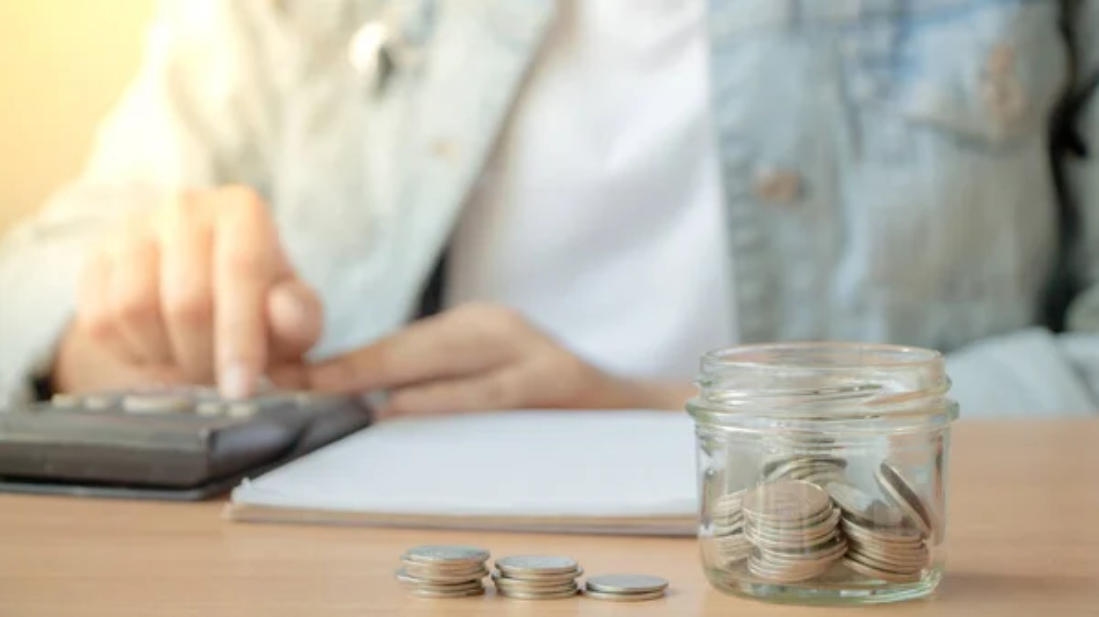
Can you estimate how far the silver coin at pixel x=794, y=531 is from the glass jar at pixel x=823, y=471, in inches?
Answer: 0.9 inches
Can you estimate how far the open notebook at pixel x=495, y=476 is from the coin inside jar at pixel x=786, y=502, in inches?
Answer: 7.5 inches
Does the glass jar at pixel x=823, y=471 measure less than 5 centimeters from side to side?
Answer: no
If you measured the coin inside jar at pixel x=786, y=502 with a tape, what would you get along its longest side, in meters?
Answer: 0.024 meters
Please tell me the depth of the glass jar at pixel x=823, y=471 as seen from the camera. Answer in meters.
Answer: 0.562 meters
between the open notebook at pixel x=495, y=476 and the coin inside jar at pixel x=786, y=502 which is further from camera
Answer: the open notebook
